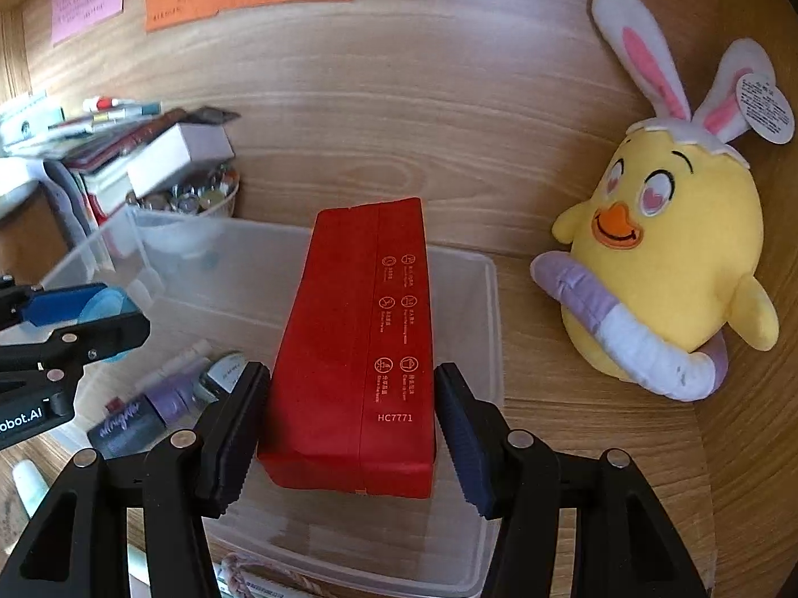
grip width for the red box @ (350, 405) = 5.1 cm
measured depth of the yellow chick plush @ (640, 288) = 13.9 cm
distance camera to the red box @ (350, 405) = 9.9 cm
